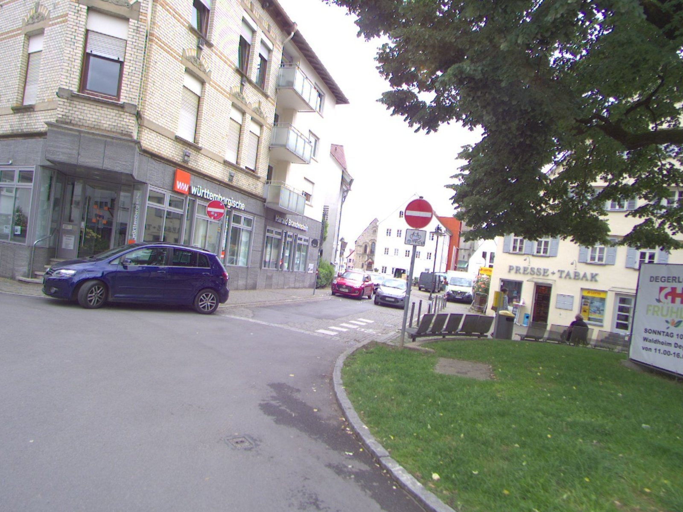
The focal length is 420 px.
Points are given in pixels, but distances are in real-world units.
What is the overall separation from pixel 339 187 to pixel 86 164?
23771 millimetres

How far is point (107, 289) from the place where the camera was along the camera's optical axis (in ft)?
29.8

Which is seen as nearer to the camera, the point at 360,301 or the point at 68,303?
the point at 68,303

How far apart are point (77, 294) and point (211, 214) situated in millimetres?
4578

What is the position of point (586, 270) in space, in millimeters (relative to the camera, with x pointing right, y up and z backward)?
(12307, -707, -21836)

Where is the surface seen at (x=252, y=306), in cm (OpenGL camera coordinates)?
(-291, -157, -1351)

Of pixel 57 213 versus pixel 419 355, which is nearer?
pixel 419 355

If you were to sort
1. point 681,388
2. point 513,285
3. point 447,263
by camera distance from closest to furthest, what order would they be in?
point 681,388, point 513,285, point 447,263

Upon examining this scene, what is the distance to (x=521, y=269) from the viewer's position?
78.4 feet

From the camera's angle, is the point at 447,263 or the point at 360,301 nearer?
the point at 360,301

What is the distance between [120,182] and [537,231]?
12001mm

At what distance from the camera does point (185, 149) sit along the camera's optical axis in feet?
44.8

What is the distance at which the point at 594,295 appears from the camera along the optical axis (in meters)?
21.6

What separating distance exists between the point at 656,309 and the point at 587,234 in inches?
192

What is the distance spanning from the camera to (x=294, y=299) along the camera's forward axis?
1743 centimetres

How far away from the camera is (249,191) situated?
17679 millimetres

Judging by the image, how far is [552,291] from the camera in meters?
22.7

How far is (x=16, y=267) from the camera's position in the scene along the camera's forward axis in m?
11.3

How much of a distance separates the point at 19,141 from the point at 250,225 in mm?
8524

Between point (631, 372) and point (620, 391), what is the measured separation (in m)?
1.90

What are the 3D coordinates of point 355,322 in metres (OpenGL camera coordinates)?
(0.42, -2.05, -13.42)

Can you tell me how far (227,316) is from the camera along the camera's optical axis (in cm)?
1076

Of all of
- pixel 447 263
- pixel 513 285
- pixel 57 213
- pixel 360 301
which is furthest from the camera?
pixel 447 263
